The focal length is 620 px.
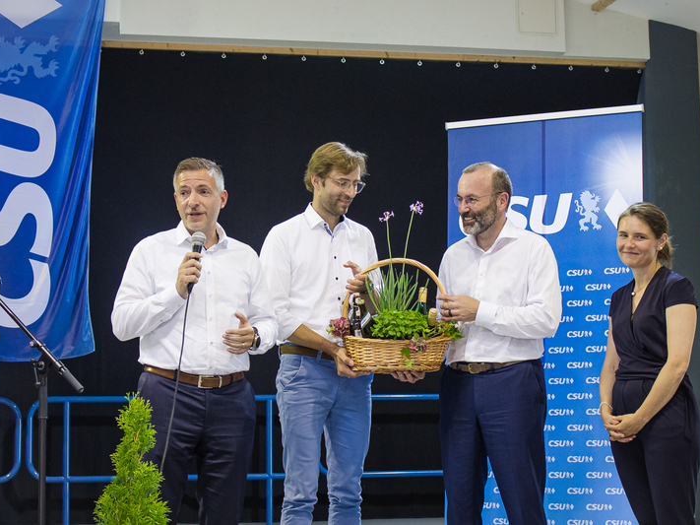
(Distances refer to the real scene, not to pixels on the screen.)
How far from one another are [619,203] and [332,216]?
180cm

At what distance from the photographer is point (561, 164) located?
3701 mm

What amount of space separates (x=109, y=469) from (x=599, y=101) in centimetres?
472

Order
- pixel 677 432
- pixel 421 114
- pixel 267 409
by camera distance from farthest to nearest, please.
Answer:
pixel 421 114 > pixel 267 409 > pixel 677 432

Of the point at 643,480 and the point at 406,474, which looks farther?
the point at 406,474

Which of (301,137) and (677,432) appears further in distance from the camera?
(301,137)

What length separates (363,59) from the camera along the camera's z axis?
4.90 meters

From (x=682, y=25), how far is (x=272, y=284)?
429 centimetres

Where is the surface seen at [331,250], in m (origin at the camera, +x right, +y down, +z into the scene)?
(-0.09, -0.05, 2.88)

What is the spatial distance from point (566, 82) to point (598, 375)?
2641 mm

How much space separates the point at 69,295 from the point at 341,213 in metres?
2.26

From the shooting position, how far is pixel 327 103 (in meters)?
4.84

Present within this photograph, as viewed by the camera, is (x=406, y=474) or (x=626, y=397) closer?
(x=626, y=397)

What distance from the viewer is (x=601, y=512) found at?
3438mm

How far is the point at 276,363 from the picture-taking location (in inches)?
180

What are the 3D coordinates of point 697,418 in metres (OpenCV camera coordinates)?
(1.37, 0.61, 2.45)

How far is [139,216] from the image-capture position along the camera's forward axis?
459cm

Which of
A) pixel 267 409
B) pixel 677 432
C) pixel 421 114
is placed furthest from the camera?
pixel 421 114

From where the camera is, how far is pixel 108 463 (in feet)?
14.3

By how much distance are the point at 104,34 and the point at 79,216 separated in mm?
1434

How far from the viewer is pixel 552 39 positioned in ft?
16.1

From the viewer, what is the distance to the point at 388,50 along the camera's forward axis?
4.87m

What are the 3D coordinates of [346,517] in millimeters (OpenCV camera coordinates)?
(-17, 1124, 2730)
